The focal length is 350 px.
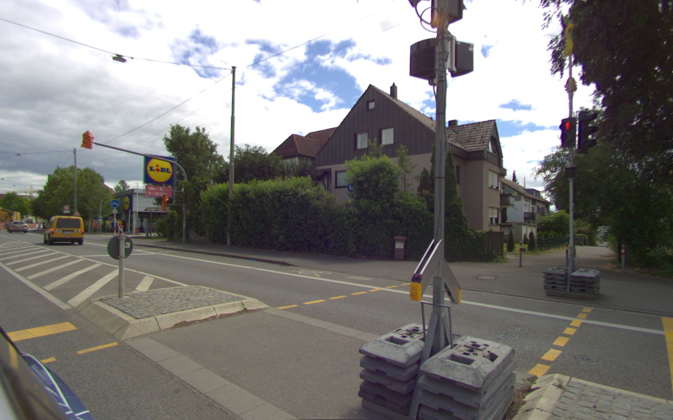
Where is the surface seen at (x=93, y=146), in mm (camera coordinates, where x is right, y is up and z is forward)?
(-13384, 3431, 19658)

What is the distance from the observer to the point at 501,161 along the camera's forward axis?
28.3 meters

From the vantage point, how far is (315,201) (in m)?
15.2

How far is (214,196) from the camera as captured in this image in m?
19.8

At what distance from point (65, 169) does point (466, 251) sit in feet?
213

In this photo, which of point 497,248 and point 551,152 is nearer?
point 551,152

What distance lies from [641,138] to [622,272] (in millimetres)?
4143

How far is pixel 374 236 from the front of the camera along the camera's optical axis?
1387 centimetres

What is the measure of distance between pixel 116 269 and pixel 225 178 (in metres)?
15.0

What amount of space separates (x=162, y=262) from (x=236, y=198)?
682 cm

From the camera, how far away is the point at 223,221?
2008 cm

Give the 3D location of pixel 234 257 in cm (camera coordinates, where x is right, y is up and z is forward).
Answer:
(-423, -206, 1535)

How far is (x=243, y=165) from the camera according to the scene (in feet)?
77.9

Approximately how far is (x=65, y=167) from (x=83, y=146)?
157ft

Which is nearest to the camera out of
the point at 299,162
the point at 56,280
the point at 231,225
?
the point at 56,280

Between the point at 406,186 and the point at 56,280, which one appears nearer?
the point at 56,280

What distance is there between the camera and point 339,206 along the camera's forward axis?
580 inches

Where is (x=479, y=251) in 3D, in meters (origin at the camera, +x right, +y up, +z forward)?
(6.07, -1.70, 14.31)

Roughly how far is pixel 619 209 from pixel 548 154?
2959 millimetres

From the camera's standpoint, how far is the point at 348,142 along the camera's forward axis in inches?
1079

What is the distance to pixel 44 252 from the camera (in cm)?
1552

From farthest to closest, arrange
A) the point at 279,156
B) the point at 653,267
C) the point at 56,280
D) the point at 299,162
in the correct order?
the point at 299,162 > the point at 279,156 > the point at 653,267 > the point at 56,280

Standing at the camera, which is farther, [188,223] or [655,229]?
[188,223]
